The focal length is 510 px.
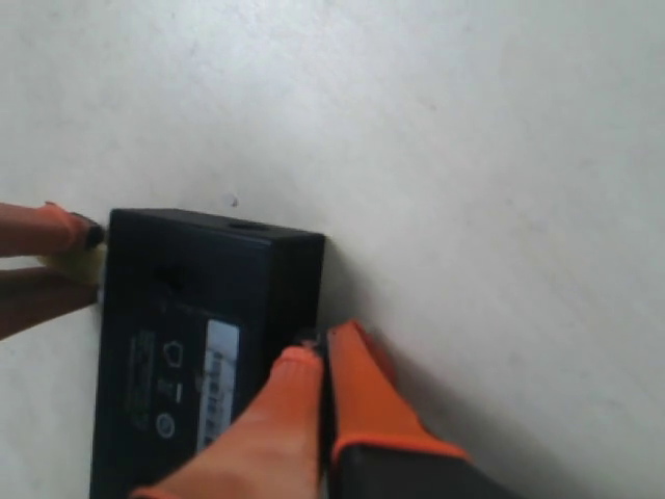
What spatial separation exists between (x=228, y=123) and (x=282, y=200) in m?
0.026

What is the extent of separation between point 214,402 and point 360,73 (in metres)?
0.077

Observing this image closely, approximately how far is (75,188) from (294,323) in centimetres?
9.5

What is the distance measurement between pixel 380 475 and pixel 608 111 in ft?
0.230

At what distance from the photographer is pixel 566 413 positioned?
0.094 metres

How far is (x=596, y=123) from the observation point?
90mm

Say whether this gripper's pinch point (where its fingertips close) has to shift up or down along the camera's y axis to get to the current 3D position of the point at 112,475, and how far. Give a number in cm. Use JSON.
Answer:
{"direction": "down", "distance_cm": 2.9}

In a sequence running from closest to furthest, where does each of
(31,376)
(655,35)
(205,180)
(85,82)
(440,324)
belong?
(655,35)
(440,324)
(205,180)
(85,82)
(31,376)

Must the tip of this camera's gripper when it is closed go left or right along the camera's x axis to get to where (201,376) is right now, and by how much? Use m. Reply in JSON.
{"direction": "left", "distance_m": 0.027}

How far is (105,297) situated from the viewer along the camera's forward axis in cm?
12.7

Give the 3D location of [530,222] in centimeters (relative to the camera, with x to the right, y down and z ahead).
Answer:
(3.7, -0.1, 9.6)

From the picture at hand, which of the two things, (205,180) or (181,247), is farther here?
(205,180)

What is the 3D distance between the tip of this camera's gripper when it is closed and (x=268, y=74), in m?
0.070

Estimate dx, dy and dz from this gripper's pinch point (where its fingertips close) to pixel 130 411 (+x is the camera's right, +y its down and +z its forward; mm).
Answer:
(-47, 12, 2)

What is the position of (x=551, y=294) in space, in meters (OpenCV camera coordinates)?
(0.040, 0.013, 0.095)

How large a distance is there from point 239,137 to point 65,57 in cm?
7.5

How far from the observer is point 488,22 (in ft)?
0.322

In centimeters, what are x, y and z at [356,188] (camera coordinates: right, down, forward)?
(0.6, -0.8, 11.3)

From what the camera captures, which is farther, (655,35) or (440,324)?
(440,324)

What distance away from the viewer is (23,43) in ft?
0.571

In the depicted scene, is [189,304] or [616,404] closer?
[616,404]

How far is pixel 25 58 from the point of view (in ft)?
0.570

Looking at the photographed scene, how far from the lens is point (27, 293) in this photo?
13.2 cm

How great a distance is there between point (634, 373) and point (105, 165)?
0.144 meters

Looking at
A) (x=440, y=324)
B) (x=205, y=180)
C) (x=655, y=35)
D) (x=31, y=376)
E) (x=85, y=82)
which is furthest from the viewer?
(x=31, y=376)

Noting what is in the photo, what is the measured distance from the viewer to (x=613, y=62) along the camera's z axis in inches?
3.48

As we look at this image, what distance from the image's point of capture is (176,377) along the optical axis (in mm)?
114
